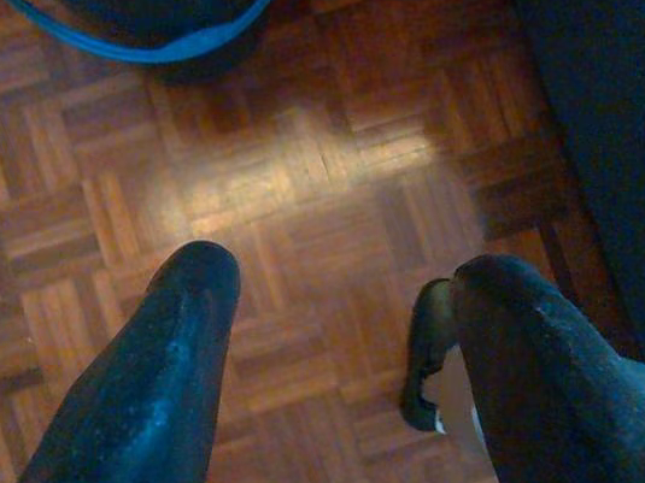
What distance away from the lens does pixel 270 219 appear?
0.653 metres

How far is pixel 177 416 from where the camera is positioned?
0.197 ft

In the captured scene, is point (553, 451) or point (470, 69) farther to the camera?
point (470, 69)

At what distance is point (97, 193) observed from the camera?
654mm

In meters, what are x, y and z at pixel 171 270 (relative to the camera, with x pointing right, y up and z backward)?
(-0.026, -0.005, -0.084)

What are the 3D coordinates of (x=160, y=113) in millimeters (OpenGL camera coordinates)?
(-219, 173, -659)

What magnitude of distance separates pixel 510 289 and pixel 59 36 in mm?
519

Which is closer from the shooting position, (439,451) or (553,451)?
(553,451)

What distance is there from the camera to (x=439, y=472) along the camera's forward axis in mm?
636

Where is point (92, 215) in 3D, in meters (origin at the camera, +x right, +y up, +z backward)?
(-0.312, 0.036, -0.652)

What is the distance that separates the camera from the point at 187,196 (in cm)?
65.4

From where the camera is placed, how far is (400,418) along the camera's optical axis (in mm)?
639

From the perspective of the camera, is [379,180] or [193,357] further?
[379,180]

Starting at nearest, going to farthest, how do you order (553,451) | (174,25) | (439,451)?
(553,451), (174,25), (439,451)

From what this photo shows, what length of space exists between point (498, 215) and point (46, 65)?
650mm

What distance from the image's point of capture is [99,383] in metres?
0.060

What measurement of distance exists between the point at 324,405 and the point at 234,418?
0.398ft

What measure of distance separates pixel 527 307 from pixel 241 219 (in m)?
0.595

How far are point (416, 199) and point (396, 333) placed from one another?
0.180m

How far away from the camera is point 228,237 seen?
652mm

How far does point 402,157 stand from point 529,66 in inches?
8.32

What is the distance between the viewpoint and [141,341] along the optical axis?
0.065 m

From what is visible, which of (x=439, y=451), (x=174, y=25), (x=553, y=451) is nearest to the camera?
(x=553, y=451)
